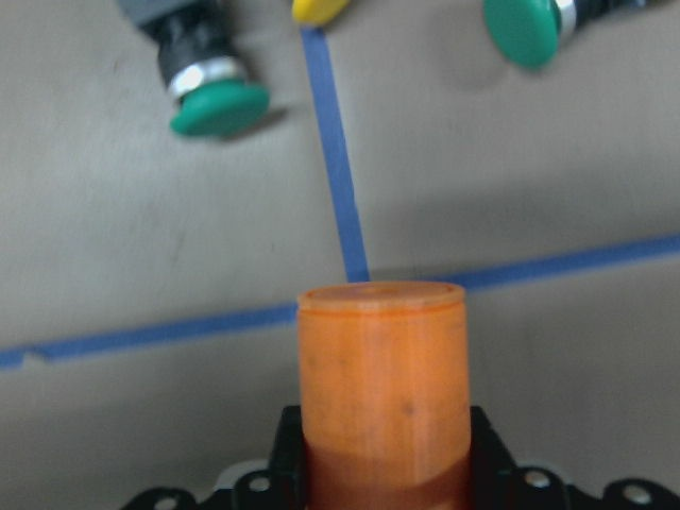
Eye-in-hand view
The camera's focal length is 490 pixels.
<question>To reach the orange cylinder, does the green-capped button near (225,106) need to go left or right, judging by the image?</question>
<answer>right</answer>
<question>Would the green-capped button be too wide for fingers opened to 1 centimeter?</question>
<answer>yes</answer>
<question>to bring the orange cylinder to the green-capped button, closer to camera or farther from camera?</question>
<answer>farther</answer>
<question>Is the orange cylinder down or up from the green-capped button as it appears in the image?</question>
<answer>down</answer>
